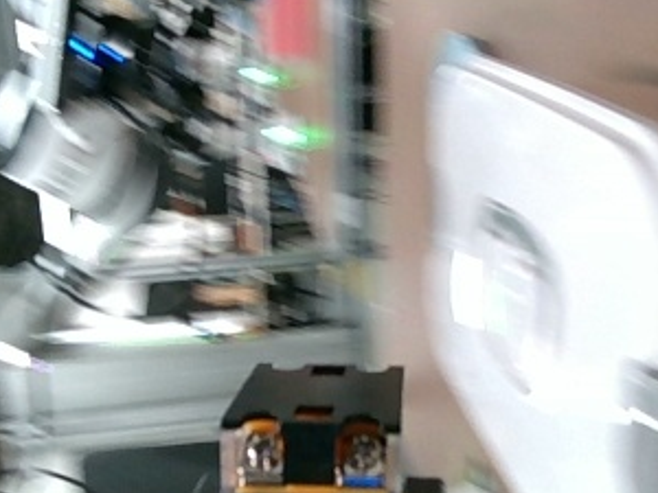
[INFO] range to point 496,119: 460 mm.
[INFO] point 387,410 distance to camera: 144 mm.
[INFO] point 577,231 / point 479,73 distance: 151 mm.
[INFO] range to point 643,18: 599 mm.
